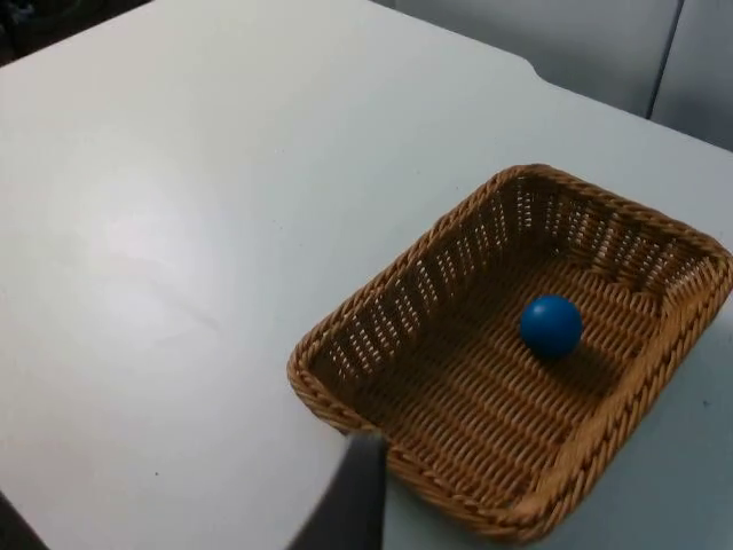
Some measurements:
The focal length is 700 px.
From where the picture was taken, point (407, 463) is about four hundred two millimetres away.
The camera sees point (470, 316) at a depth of five hundred forty-nine millimetres.
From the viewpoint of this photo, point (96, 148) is seven hundred forty-three millimetres away.
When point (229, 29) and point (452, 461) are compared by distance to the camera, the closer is point (452, 461).
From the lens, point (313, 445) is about four hundred eighty-two millimetres away.
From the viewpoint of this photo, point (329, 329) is four hundred seventy-five millimetres away.
